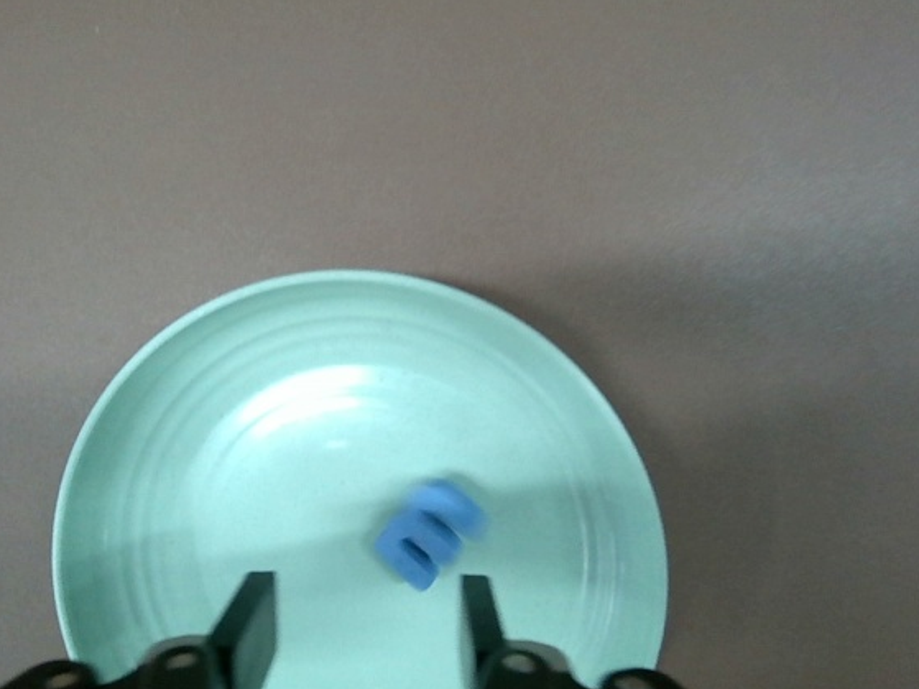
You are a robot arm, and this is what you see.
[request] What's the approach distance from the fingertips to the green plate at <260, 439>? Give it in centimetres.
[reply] 6 centimetres
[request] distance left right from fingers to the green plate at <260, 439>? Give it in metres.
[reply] left: 0.04 metres
